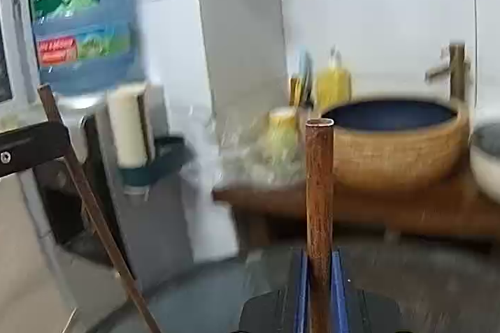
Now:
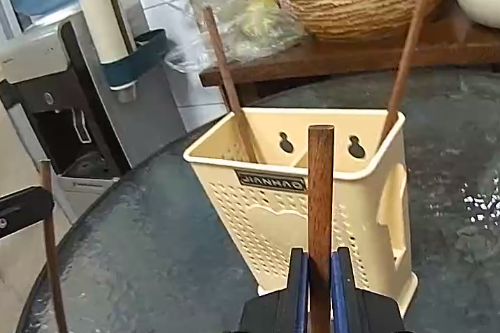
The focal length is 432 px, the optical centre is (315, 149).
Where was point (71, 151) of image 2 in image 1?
[75, 228]
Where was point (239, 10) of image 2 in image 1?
[260, 133]
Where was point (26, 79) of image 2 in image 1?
hidden
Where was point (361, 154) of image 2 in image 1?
out of view
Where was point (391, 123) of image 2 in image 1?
out of view
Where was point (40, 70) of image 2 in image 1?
hidden
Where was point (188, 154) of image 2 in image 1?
out of view
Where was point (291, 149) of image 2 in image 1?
out of view
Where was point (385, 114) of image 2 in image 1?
out of view
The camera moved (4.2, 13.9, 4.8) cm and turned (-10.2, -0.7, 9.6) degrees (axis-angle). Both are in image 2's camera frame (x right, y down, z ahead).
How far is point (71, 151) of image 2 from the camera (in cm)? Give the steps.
Same point in image 1: (75, 228)
Lens distortion: too large to triangulate
Depth ≈ 108.5 cm
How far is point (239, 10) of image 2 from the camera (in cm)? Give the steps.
Same point in image 1: (260, 133)
Lens distortion: too large to triangulate
Depth ≈ 104.0 cm
